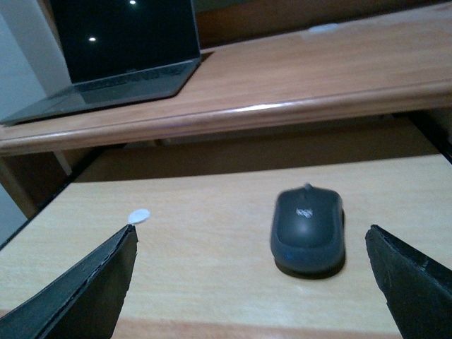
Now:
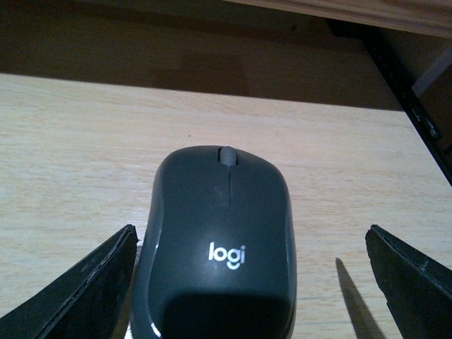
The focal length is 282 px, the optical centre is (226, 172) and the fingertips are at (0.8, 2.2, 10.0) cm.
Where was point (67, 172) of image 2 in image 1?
[236, 208]
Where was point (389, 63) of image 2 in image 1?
[429, 127]
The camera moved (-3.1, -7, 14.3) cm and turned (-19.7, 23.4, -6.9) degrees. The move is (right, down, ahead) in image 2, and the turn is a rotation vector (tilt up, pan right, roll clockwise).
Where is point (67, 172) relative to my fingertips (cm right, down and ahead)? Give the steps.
Match in image 1: (236, 208)
Lens distortion: small
Corrected for the turn = (236, 208) rotated by (19.7, -23.4, 6.9) degrees = (115, 101)
Disparity in y = 101 - 172 = -71 px
Pixels from centre = 101 - 172 = -71 px
Depth = (focal length * move down - pixels from centre * move ahead) / disparity = (282 * (-7) - (-71) * 14.3) / (-71) = (-1974 - (-1015.3)) / (-71) = -958.7 / (-71) = 13.5 cm
Right of the camera = (x - centre x) * depth / focal length = (67 - 226) * 13.5 / 282 = -7.6 cm
Down from the camera = (y - centre y) * depth / focal length = (172 - 172) * 13.5 / 282 = 0.0 cm
From the fingertips = (right, down, depth) - fingertips = (-7.6, 0.0, 13.5) - (0.8, 2.2, 10.0) = (-8.4, -2.2, 3.5) cm
Would closing now pinch that exact spot? no
